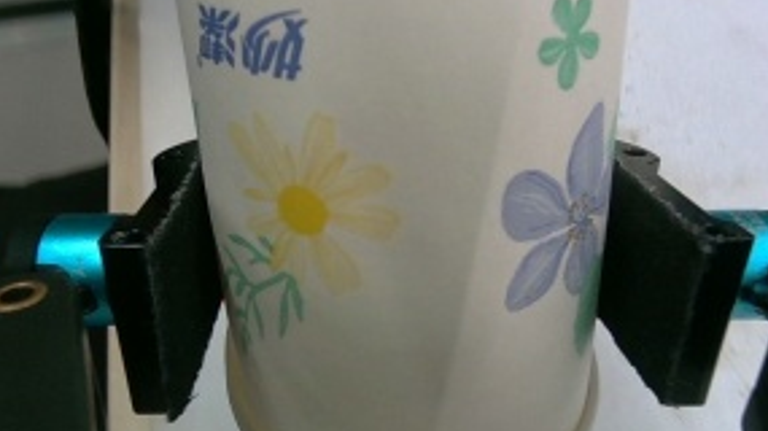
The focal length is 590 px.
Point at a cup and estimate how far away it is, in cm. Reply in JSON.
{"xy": [402, 157], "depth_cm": 6.8}
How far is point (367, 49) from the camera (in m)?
0.064
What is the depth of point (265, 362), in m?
0.088
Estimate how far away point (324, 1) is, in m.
0.063
